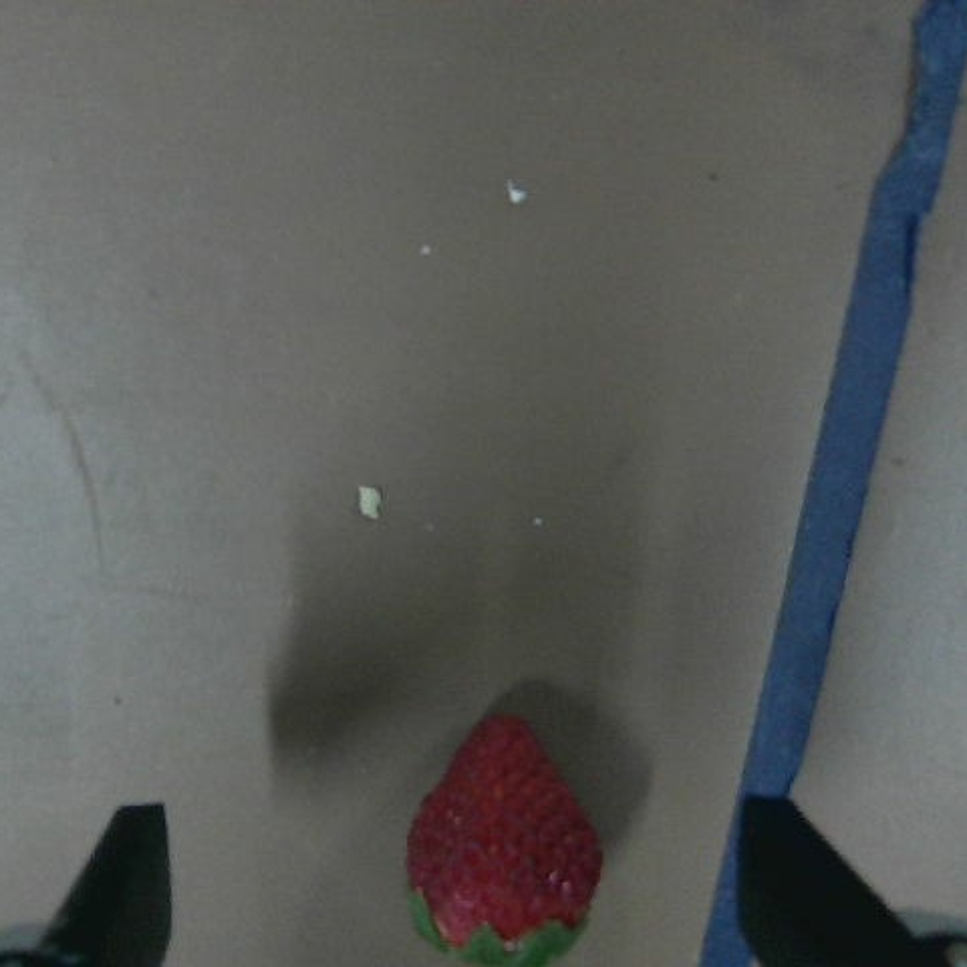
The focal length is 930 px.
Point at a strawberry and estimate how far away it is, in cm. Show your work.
Position in the image: (502, 847)
Edge pixels: (428, 797), (586, 905)
Size in the image = √((586 − 428)² + (905 − 797)²) = 191 px
True size ≈ 3.0 cm
Depth = focal length × true size / size in the image = 930 × 3.0 / 191 = 14.6 cm
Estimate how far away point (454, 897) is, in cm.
14.5
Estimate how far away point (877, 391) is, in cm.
15.1
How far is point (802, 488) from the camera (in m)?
0.155
